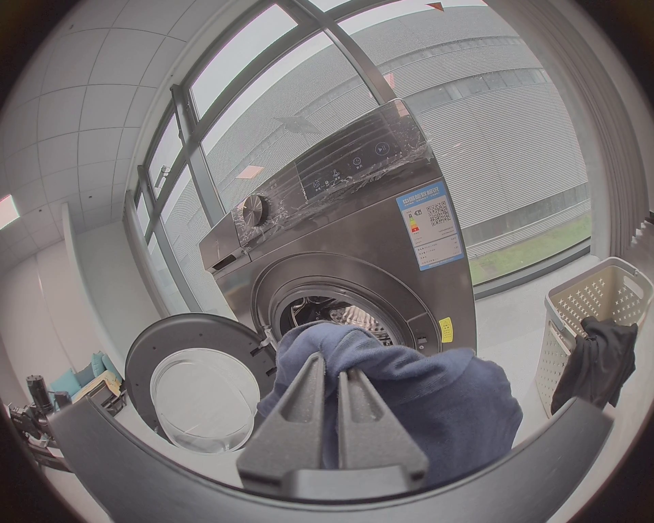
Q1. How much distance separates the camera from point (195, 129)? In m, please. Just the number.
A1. 1.182

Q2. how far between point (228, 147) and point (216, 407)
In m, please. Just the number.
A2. 1.673

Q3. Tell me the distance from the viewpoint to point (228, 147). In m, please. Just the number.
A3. 1.190

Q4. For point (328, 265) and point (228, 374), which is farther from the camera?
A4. point (228, 374)

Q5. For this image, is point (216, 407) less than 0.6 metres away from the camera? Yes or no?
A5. Yes.

